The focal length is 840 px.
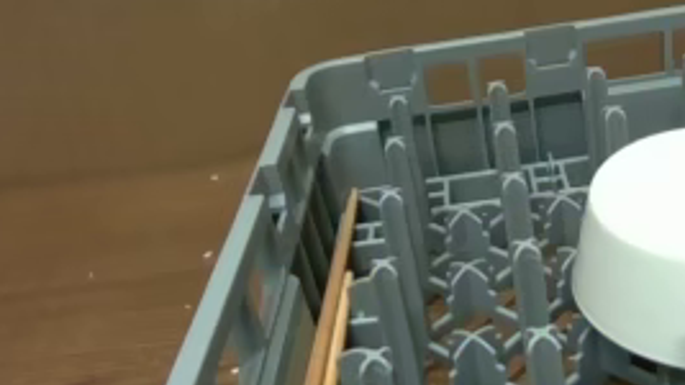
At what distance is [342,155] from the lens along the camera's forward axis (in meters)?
0.51

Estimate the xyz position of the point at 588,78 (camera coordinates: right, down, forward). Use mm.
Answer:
(136, -63, 443)

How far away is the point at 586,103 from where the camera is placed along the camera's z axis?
1.496ft

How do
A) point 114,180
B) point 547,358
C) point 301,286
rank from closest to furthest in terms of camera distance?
point 547,358, point 301,286, point 114,180

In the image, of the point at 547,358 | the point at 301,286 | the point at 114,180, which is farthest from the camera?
the point at 114,180

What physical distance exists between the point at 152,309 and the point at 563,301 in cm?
24.1

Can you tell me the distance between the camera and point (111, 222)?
2.040 ft

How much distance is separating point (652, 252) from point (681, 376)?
5.3cm

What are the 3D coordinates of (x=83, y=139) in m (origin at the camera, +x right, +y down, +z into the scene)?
(-0.201, -0.043, 0.690)

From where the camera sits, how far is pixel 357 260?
1.555 ft

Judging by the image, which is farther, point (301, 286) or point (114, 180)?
point (114, 180)

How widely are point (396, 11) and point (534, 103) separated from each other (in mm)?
156

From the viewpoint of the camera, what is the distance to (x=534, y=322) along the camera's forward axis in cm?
31.5

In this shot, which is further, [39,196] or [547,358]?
[39,196]

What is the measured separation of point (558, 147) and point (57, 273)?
0.33 m

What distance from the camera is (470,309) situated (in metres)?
0.40

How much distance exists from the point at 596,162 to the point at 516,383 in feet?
0.52

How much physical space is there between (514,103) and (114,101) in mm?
329

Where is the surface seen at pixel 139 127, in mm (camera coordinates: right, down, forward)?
(-155, -52, 677)

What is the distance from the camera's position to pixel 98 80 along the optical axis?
0.66m

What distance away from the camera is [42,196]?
0.69 meters

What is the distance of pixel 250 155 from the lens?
0.68 m
